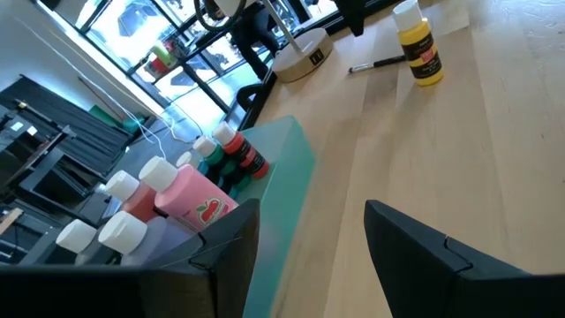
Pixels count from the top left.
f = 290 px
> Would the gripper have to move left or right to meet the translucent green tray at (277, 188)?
left
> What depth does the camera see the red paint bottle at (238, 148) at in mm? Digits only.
410
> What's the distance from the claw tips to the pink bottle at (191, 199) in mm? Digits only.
179
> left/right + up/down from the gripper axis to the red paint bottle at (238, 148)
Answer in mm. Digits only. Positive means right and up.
-77, -67
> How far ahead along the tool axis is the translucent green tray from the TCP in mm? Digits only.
188
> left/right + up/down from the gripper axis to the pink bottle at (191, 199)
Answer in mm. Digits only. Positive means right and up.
-96, -66
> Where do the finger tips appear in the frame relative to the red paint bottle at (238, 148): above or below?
below
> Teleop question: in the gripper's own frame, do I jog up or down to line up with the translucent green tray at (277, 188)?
down
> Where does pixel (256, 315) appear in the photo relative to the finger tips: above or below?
below
